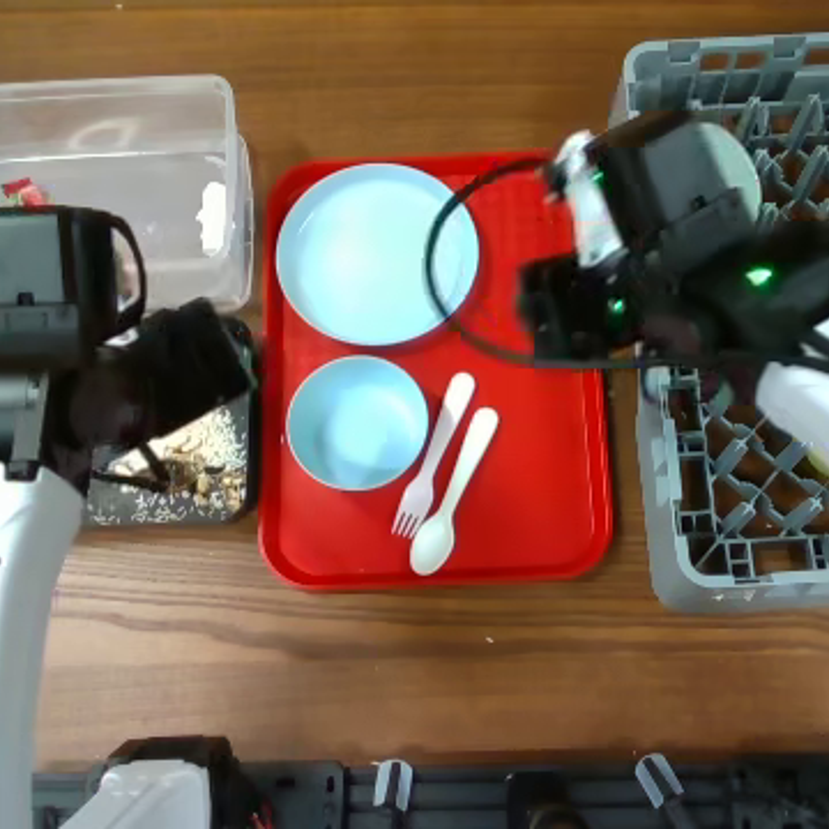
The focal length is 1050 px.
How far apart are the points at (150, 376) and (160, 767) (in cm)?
25.4
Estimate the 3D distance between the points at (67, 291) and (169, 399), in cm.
12.5
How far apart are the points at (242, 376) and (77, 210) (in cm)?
15.8
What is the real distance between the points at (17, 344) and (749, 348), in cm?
35.2
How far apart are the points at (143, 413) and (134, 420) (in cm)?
1.0
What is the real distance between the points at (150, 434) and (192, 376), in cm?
4.4
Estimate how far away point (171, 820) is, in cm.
62.7
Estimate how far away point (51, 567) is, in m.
0.462
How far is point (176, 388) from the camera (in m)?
0.637
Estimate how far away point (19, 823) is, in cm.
42.2
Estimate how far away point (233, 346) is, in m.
0.654
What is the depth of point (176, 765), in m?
0.670
